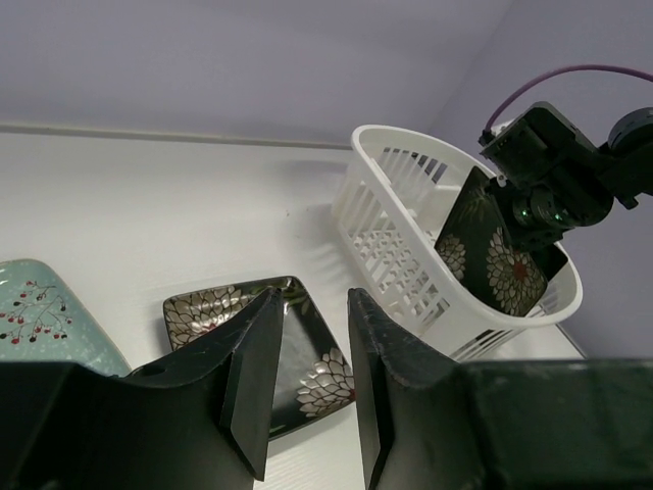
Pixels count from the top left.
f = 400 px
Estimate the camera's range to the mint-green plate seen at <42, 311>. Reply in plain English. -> Close to 401 mm.
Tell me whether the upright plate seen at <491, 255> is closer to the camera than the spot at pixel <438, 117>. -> yep
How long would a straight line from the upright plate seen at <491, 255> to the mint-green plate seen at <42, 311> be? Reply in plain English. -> ~545 mm
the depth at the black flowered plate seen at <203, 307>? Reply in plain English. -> Roughly 464 mm.
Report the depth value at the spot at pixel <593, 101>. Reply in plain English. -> Approximately 732 mm.
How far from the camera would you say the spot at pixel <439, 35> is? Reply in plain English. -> Roughly 823 mm from the viewpoint.
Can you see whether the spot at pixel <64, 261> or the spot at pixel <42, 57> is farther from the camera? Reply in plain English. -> That's the spot at pixel <42, 57>.
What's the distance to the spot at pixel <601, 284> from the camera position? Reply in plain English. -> Looks like 757 mm.
